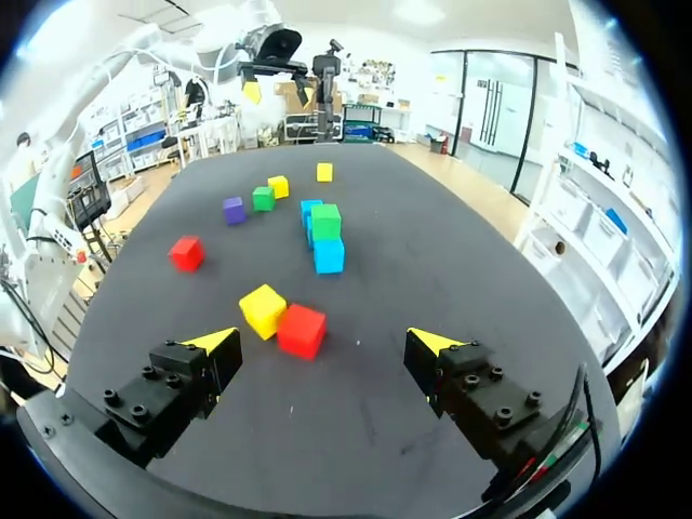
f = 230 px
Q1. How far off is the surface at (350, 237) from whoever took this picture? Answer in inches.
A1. 12.1 in

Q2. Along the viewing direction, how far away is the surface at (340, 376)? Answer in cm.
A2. 16.3 cm

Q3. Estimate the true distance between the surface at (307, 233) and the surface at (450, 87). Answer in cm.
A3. 503.9 cm

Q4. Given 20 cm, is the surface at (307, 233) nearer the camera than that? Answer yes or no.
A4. no

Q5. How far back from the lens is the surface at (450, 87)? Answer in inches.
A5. 127.5 in

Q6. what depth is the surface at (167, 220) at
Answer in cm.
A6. 34.0 cm

